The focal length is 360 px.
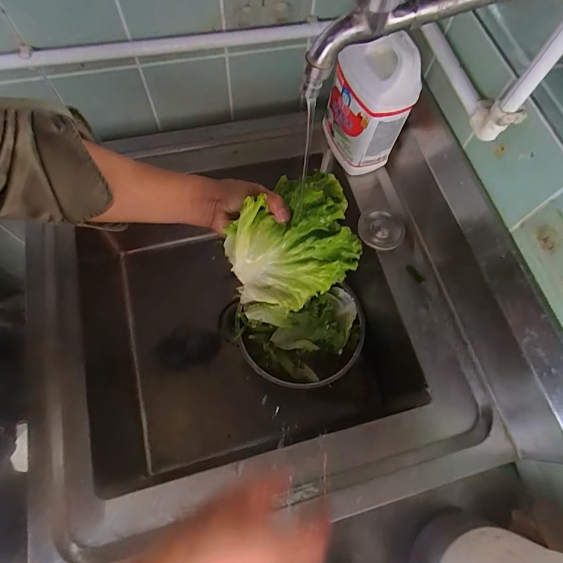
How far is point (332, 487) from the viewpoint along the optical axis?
1.610 feet

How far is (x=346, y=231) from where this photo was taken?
0.43 m

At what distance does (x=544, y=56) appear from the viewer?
34.0 centimetres

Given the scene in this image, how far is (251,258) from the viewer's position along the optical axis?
0.46 meters

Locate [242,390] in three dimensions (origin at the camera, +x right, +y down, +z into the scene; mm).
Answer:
(-87, 245, 818)

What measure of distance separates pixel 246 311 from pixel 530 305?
0.47 metres

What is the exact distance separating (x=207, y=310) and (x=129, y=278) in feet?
0.63

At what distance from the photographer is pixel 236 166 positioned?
70.6 centimetres

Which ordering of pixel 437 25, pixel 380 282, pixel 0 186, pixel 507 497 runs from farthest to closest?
pixel 380 282 → pixel 507 497 → pixel 437 25 → pixel 0 186

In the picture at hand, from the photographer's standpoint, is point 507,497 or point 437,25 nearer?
point 437,25

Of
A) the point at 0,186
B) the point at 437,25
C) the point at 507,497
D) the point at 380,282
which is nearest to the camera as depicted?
the point at 0,186

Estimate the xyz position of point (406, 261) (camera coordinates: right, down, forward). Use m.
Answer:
(0.219, -0.035, 0.635)

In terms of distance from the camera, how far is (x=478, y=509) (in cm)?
56.3

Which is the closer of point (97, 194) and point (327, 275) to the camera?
point (97, 194)

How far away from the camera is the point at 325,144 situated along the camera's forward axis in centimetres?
72.8

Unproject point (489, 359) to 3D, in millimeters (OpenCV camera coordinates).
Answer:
(317, 118, 551)

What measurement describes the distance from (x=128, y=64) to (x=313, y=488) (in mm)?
710

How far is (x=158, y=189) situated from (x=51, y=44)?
1.040 ft

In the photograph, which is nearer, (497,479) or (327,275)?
(327,275)

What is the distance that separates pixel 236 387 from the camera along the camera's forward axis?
0.82 meters

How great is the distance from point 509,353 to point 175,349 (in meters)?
0.58

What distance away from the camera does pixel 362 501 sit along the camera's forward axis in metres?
0.49

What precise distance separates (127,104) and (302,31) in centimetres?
33.0
